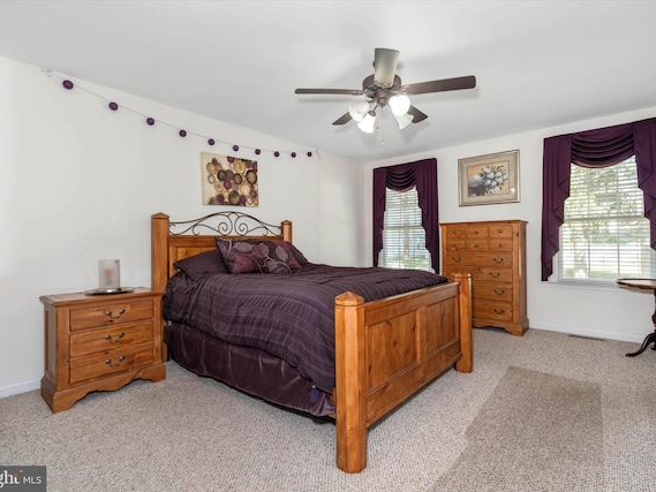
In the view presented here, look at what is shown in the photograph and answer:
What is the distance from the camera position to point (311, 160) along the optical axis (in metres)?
4.95

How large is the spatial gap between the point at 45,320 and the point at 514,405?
10.6 ft

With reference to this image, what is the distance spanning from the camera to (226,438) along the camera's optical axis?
6.40ft

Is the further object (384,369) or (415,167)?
(415,167)

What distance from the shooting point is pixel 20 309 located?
8.60 ft

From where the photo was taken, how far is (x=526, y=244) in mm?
4266

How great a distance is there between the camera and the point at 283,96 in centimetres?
324

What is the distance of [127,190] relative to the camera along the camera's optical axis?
3.17 meters

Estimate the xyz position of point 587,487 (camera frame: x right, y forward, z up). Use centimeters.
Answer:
(112, 150, -105)

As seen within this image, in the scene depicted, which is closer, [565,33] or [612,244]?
[565,33]

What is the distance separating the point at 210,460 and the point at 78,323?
1.34 m

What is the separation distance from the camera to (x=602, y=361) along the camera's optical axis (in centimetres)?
304

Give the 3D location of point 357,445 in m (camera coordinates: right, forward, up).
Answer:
(0.14, 1.65, -0.93)

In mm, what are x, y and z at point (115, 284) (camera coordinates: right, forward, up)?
(-1592, 2689, -286)

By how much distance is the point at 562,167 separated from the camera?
154 inches

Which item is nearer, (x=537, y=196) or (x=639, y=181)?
(x=639, y=181)

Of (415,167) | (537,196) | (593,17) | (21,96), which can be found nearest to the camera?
(593,17)

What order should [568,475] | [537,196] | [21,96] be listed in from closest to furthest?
[568,475] → [21,96] → [537,196]

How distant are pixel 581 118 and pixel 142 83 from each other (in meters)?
4.37

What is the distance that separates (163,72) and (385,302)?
8.16ft

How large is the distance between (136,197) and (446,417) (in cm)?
307

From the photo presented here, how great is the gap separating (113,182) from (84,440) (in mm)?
2037

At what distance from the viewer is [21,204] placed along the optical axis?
2.62 metres
